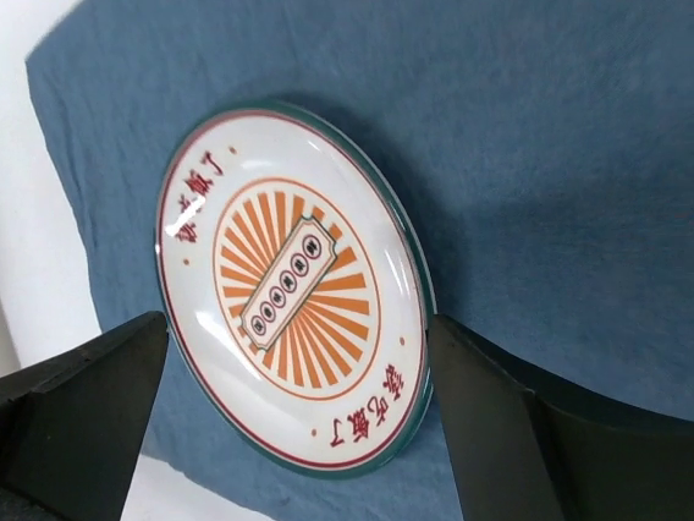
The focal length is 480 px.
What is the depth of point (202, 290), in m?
0.311
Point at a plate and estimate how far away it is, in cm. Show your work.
Pixel: (296, 279)
Endpoints: (251, 104), (344, 476)
Size in pixels = √((344 − 251)² + (476 − 104)²) = 383 px
True size ≈ 19.5 cm
Depth = focal length × true size ÷ size in pixels = 480 × 19.5 ÷ 383 = 24.4 cm
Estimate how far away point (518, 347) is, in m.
0.185
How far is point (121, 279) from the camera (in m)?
0.386
